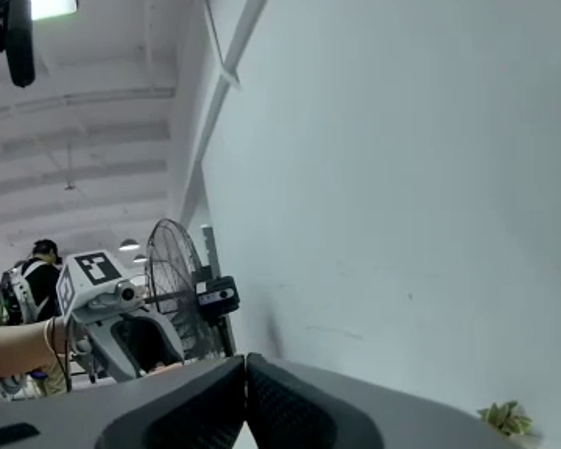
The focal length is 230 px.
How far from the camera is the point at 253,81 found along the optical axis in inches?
36.34

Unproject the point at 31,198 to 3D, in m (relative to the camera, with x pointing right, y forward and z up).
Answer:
(-4.595, 2.979, 0.575)

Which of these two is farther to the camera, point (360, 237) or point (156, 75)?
point (156, 75)

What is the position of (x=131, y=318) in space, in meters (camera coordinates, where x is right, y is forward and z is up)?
(-0.186, 0.246, -0.119)

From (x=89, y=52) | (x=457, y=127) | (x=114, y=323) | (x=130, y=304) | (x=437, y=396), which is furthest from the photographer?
(x=89, y=52)

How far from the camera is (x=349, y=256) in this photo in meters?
0.59

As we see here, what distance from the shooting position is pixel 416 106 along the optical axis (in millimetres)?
390

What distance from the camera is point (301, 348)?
841mm

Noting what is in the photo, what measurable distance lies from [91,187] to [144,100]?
2.33m

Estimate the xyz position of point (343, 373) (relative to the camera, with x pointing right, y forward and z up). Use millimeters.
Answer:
(203, 634, -448)

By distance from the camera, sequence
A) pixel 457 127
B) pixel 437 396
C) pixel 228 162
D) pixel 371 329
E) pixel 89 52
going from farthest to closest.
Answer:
pixel 89 52 → pixel 228 162 → pixel 371 329 → pixel 437 396 → pixel 457 127

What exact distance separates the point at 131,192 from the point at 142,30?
137.15 inches

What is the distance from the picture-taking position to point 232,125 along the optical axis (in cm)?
118.1

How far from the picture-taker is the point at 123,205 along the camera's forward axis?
449.7 centimetres

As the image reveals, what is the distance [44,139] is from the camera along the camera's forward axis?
89.17 inches

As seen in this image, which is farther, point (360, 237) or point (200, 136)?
point (200, 136)

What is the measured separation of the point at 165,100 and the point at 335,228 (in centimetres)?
313.4

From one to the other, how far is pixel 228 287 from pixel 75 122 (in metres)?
3.34

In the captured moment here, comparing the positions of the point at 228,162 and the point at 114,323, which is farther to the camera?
the point at 228,162

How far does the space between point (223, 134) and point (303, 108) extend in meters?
0.80

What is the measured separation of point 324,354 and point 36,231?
6304 millimetres

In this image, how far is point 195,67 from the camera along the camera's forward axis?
5.147 ft

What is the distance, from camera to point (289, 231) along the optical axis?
0.84 metres
